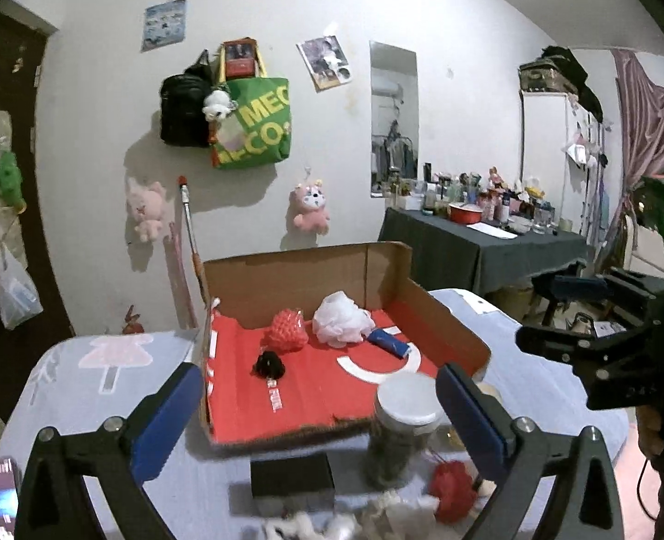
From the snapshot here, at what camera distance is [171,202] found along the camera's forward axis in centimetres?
111.2

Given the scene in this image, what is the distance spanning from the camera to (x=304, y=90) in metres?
1.129

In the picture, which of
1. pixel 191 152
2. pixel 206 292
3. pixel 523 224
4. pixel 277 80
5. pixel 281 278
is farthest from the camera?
pixel 523 224

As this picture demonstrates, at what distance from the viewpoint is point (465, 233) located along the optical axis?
1033mm

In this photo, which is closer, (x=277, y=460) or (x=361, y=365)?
(x=277, y=460)

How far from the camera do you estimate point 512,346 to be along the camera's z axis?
0.436 m

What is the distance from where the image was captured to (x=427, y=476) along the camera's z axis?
0.761 feet

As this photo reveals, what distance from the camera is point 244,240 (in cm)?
129.7

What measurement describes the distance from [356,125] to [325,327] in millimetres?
1167

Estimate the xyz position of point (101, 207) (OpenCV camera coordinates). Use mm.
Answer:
(-1075, -312, 984)

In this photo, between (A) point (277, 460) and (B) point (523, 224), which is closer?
(A) point (277, 460)

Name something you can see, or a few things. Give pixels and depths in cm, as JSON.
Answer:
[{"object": "printed table", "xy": [86, 379], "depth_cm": 30.7}]

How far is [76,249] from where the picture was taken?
988 millimetres

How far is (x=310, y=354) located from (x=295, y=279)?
13.2 centimetres

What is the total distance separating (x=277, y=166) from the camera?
122.5 cm

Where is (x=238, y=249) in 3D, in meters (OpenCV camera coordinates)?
(-0.447, -0.101, 1.303)

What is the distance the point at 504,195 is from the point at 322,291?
131.5 cm

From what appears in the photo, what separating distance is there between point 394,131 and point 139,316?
165.6 cm
